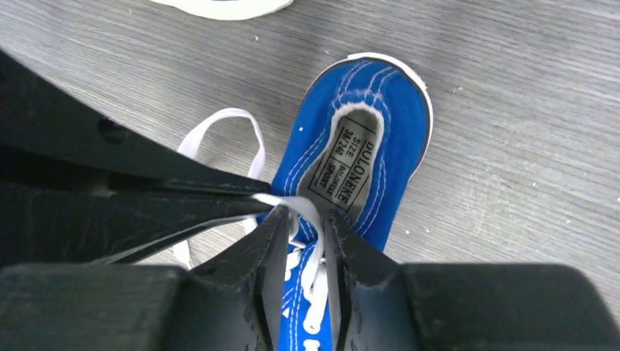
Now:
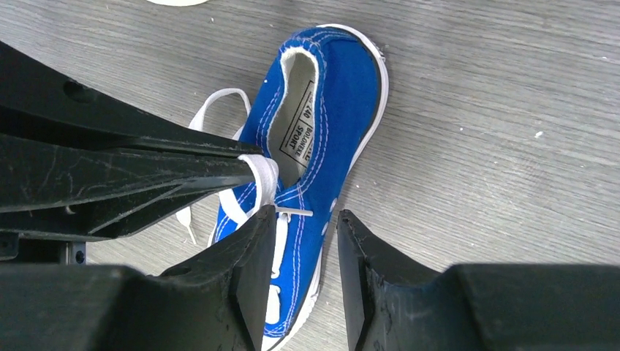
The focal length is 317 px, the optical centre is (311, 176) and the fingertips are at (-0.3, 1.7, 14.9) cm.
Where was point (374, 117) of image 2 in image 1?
[420, 160]
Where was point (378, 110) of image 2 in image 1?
[424, 152]
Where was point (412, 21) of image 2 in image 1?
[462, 55]
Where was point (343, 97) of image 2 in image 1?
[401, 146]
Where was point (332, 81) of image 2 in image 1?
[393, 132]
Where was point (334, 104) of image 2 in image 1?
[393, 157]
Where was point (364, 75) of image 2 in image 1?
[419, 118]
